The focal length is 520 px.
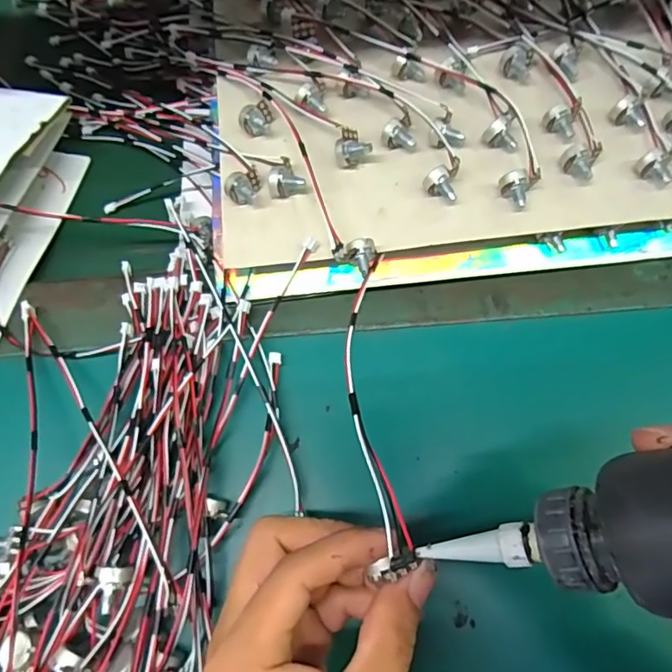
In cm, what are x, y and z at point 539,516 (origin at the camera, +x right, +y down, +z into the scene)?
(6.4, 5.7, 16.5)

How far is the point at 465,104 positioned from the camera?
331mm

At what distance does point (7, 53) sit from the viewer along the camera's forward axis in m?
0.411

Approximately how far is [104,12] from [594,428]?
473 millimetres

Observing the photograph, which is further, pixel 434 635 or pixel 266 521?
pixel 434 635

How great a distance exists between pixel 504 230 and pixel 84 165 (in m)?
0.293

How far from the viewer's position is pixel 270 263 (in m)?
0.301

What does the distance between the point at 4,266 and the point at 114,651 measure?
23.9cm

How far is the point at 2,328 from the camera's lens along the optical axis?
31.7 cm

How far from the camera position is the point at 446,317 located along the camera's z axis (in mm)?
315

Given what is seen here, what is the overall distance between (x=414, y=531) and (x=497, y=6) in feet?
1.076

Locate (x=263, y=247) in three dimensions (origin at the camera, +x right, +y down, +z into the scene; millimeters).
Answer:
(-42, -51, 302)

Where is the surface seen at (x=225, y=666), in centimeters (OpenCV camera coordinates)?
(-3.7, 11.1, 17.6)

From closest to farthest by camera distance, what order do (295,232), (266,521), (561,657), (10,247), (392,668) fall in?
(392,668), (266,521), (561,657), (295,232), (10,247)

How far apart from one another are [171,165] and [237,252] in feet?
0.383

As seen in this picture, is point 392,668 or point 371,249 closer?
point 392,668

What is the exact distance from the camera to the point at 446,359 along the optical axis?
0.309 m

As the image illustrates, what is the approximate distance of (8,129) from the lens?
329 mm

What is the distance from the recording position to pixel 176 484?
272mm

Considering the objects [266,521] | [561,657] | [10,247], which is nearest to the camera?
[266,521]

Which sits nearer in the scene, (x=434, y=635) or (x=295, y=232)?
(x=434, y=635)

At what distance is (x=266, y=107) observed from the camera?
0.323 m

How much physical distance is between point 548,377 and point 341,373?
0.124m
